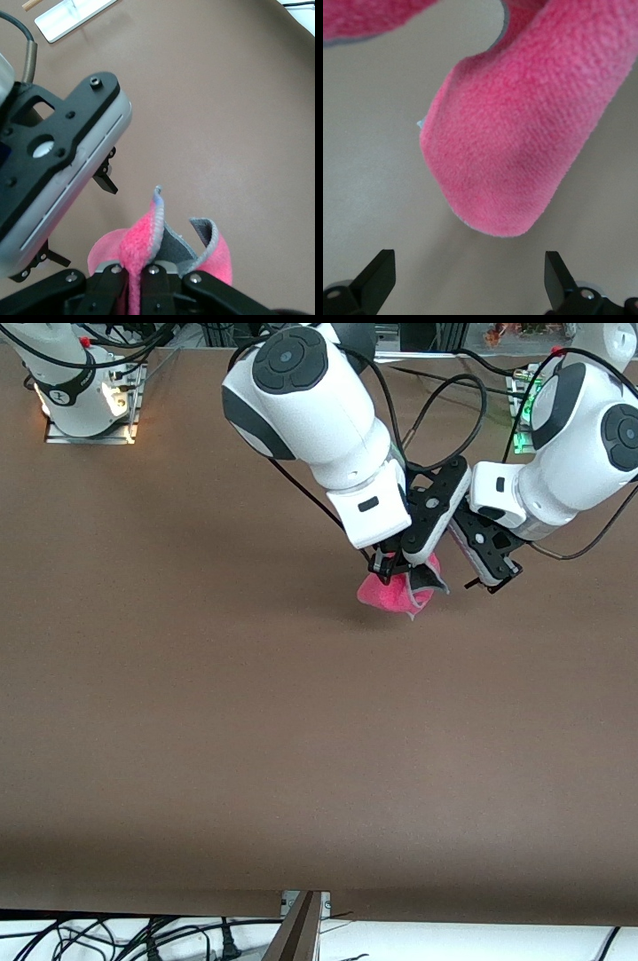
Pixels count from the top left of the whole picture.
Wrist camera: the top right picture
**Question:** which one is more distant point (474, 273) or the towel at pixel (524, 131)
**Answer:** Point (474, 273) is further away.

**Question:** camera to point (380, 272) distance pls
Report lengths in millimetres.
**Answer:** It's about 132 mm away.

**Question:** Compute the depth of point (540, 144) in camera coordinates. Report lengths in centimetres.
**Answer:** I'd estimate 10 cm.

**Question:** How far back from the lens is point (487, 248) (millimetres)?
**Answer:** Estimated at 373 mm.

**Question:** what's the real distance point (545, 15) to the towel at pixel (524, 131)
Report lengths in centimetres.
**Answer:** Looks like 4 cm.

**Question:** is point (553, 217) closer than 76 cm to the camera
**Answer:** yes

